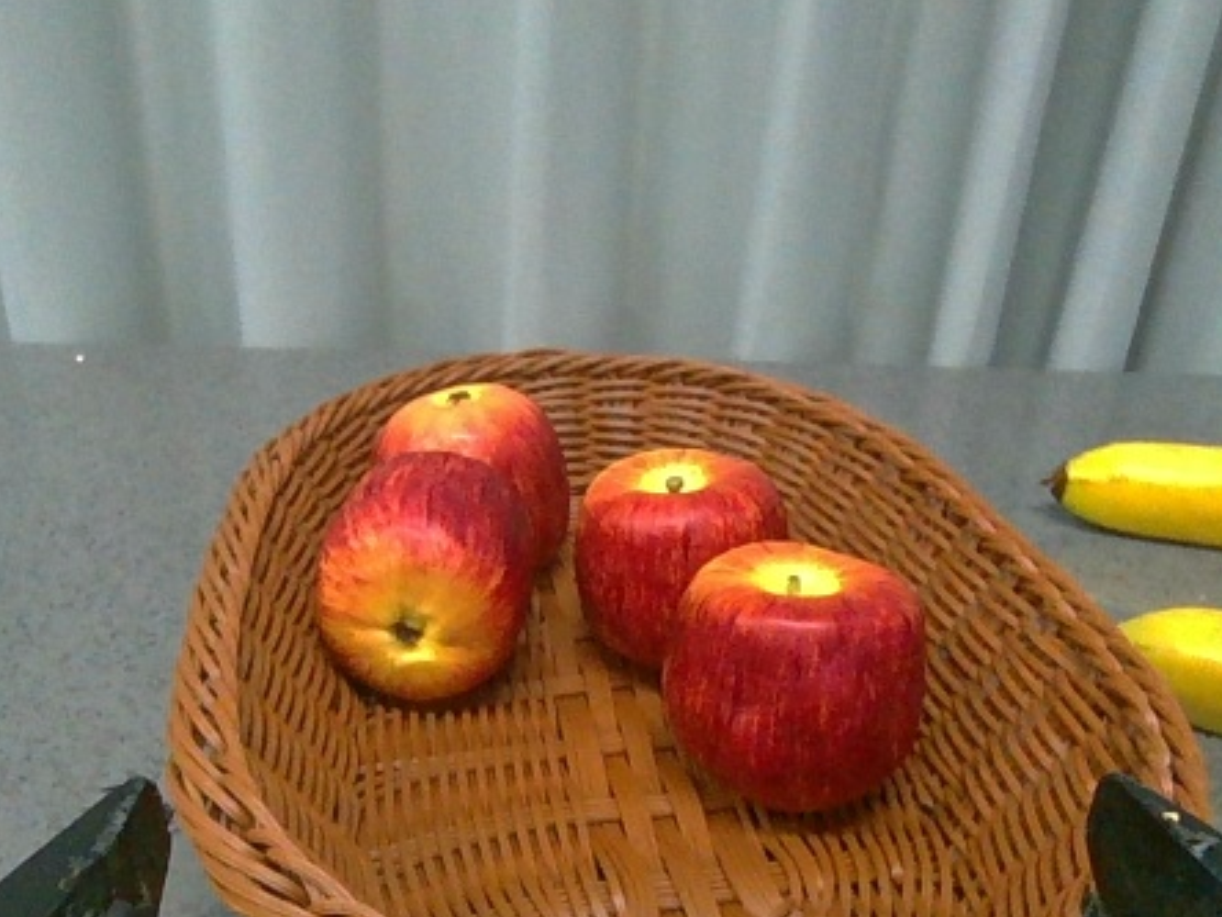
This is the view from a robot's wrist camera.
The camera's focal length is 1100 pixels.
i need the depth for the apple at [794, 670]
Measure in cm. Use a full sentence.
Looking through the camera, the apple at [794, 670] is about 27.1 cm away.
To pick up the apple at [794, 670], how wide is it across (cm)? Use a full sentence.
Measured across, the apple at [794, 670] comes to 6.7 cm.
